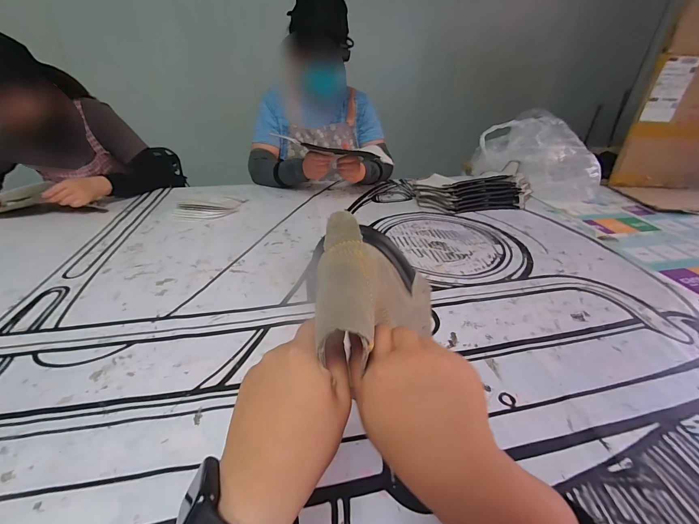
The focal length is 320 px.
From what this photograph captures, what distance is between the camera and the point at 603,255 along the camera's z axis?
2.369ft

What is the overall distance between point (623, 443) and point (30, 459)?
26.34 inches

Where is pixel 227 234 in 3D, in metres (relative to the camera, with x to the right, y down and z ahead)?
(-0.313, -0.071, 0.826)

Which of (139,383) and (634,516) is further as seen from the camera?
(139,383)

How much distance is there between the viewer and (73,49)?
171.5 cm

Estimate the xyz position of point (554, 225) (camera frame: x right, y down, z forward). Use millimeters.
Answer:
(535, -94, 837)

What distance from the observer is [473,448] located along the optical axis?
18.4 centimetres

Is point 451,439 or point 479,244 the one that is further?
point 479,244

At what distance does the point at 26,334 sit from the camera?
518mm

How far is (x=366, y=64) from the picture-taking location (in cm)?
207.1

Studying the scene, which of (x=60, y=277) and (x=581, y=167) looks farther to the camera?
(x=581, y=167)

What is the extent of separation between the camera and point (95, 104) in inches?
39.73

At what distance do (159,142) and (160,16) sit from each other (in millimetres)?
705

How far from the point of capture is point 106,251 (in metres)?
0.738

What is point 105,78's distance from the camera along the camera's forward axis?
1861mm

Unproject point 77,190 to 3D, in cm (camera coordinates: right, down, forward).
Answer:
(-73.6, -19.2, 87.2)

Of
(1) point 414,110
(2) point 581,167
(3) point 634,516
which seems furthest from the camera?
(1) point 414,110

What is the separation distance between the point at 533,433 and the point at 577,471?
52 mm

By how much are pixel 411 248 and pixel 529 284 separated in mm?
257

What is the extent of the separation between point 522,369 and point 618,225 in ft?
2.086

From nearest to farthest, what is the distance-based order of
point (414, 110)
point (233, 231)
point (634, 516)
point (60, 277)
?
point (634, 516) < point (60, 277) < point (233, 231) < point (414, 110)

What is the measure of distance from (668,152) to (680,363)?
2.951 feet

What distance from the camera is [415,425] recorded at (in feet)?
0.604
